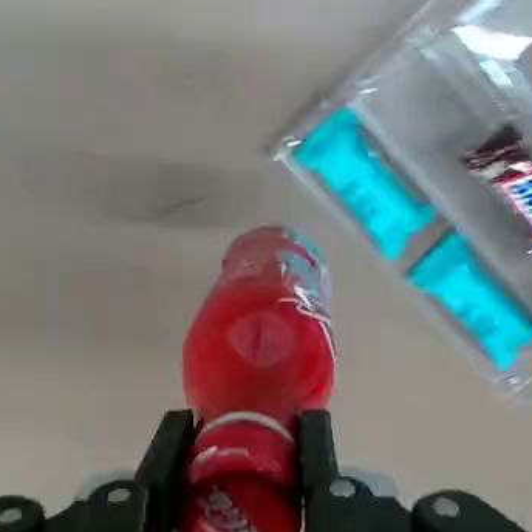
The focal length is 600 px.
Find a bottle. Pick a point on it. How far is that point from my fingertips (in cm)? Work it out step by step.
Where the fingertips would meet: at (250, 435), depth: about 15.6 cm
Bottle: at (259, 358), depth: about 16.7 cm
Forward = object depth - fingertip depth = 16.7 - 15.6 = 1.1 cm
Right of the fingertips: about 0.2 cm
Down from the fingertips: about -1.8 cm
Straight-line distance = sqrt(forward^2 + right^2 + down^2) = sqrt(1.1^2 + 0.2^2 + (-1.8)^2) = 2.1 cm
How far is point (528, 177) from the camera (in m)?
0.402
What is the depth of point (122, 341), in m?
0.564
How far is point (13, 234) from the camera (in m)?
0.536
